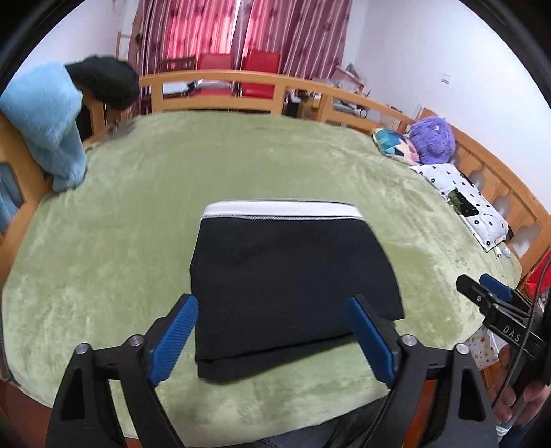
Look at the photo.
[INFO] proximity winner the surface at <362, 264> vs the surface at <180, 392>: the surface at <180, 392>
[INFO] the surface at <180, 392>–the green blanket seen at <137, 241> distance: 0.271 m
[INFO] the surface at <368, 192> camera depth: 0.618 m
